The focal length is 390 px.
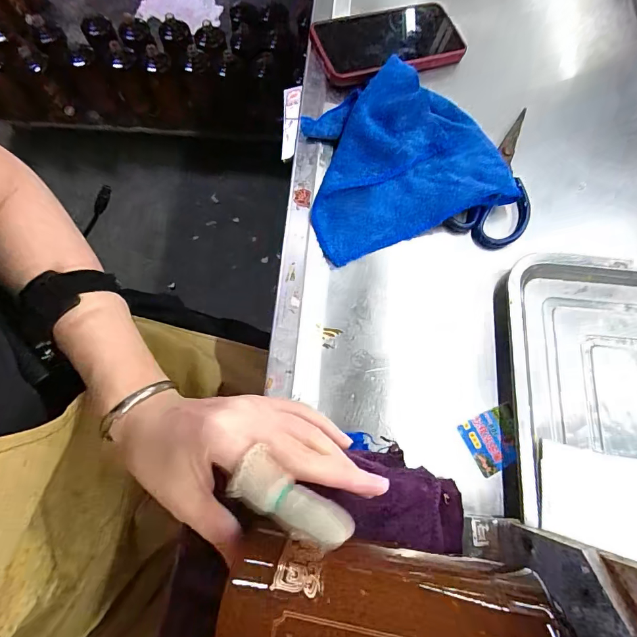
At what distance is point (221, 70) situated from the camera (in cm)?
99.4

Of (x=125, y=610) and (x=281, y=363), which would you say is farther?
(x=125, y=610)

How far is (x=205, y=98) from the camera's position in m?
1.053

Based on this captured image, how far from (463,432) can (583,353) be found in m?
0.138

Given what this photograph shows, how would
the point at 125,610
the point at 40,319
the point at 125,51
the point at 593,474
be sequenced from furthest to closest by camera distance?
the point at 125,51 > the point at 125,610 > the point at 593,474 > the point at 40,319

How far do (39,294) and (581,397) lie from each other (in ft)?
1.468

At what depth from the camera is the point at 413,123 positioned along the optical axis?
39.4 centimetres

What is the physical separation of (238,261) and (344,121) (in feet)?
2.515

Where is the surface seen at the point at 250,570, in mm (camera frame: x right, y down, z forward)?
(-38, 141, 219)

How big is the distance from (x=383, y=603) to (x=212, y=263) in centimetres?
102.7

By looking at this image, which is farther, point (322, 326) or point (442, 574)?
point (322, 326)

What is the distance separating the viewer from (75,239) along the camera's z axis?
30.1cm

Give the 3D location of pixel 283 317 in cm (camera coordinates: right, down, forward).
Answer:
(-3.0, -0.1, 34.2)

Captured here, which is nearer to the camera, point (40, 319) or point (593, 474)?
point (40, 319)

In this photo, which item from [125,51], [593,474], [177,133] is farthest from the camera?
[177,133]

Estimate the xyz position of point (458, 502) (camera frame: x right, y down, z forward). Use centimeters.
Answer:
(10.7, 14.0, 29.8)

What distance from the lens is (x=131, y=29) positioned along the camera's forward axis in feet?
3.159

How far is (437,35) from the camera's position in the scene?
50.5 cm

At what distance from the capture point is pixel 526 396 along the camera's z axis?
13.37 inches

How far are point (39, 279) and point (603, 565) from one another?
0.399 m

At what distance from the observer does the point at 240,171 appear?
3.816 ft

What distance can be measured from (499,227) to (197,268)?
0.884 meters

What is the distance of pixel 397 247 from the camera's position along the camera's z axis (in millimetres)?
375
